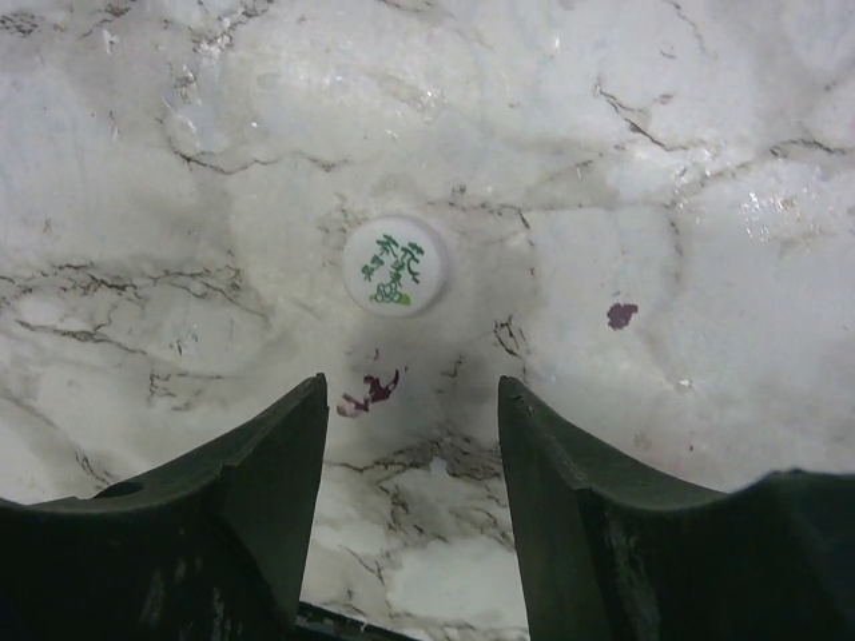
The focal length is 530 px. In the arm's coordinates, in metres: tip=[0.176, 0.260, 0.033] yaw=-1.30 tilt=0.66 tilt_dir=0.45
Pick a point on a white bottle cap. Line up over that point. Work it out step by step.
White bottle cap: at (396, 254)
Going straight down, the gripper lands at: (422, 372)
Gap right in the image ≈ -0.007 m
Gap up in the image ≈ 0.037 m
Image right, in the arm's axes = (cos(yaw), sin(yaw)) = (cos(-1.30), sin(-1.30)) = (0.267, -0.964)
Image up, in the arm's axes = (-sin(yaw), cos(yaw)) = (0.964, 0.267)
Move = gap right × image right + gap up × image up = -0.007 × (0.267, -0.964) + 0.037 × (0.964, 0.267) = (0.034, 0.017) m
Target = tip + move = (0.176, 0.260) + (0.034, 0.017) = (0.210, 0.277) m
Length of the move = √(0.034² + 0.017²) = 0.038 m
Lined up before the move (within 0.02 m)? 0.038 ≥ 0.02, so no
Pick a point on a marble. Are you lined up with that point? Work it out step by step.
Marble: at (631, 170)
Going straight down, the gripper lands at: (422, 372)
Gap right in the image ≈ 0.060 m
Gap up in the image ≈ 0.060 m
Image right, in the arm's axes = (cos(yaw), sin(yaw)) = (cos(-1.30), sin(-1.30)) = (0.267, -0.964)
Image up, in the arm's axes = (-sin(yaw), cos(yaw)) = (0.964, 0.267)
Move = gap right × image right + gap up × image up = 0.060 × (0.267, -0.964) + 0.060 × (0.964, 0.267) = (0.074, -0.042) m
Target = tip + move = (0.176, 0.260) + (0.074, -0.042) = (0.250, 0.218) m
Length of the move = √(0.074² + (-0.042)²) = 0.085 m
Lined up (within 0.02 m)? 0.085 ≥ 0.02, so no
